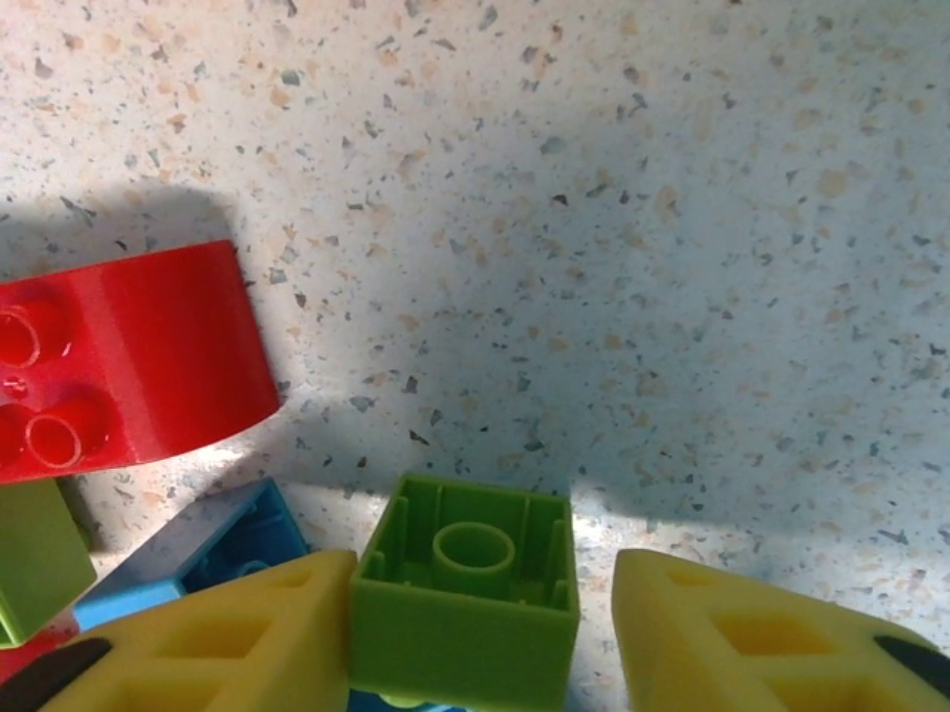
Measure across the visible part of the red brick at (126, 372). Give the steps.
Actual size ≈ 3.1 cm
Edge pixels: (105, 263), (144, 461)
Size in pixels = √((144 - 105)² + (461 - 263)²) = 202 px
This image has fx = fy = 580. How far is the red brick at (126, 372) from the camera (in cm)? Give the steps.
Depth = focal length × actual size / size in pixels = 580 × 3.1 / 202 = 8.9 cm
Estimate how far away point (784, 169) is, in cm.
8.7
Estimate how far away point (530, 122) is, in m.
0.09
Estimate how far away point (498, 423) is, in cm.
10.4
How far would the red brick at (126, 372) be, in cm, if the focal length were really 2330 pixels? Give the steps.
Depth = focal length × actual size / size in pixels = 2330 × 3.1 / 202 = 35.8 cm
